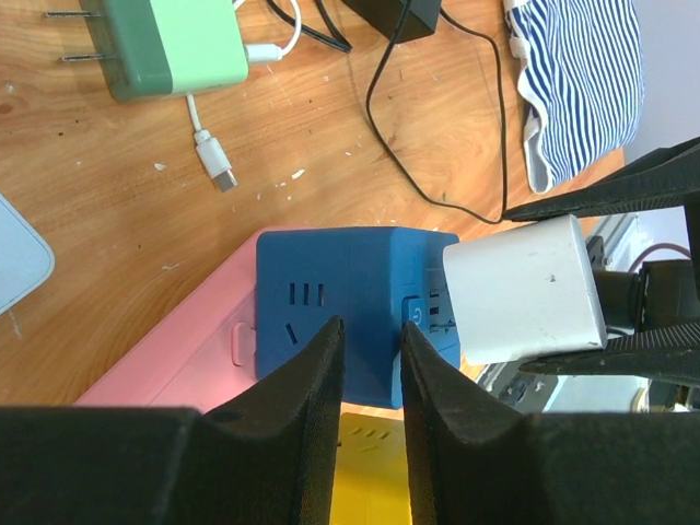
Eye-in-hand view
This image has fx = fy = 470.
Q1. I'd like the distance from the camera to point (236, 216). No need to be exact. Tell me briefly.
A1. 0.21 meters.

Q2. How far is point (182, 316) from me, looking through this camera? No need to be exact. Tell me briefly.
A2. It's about 0.17 meters away.

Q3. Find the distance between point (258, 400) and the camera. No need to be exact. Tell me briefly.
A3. Estimated at 0.08 meters.

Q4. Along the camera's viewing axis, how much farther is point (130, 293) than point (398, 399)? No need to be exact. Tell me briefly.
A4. 0.04 meters farther.

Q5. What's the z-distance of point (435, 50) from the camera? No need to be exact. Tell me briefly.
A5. Close to 0.32 meters.

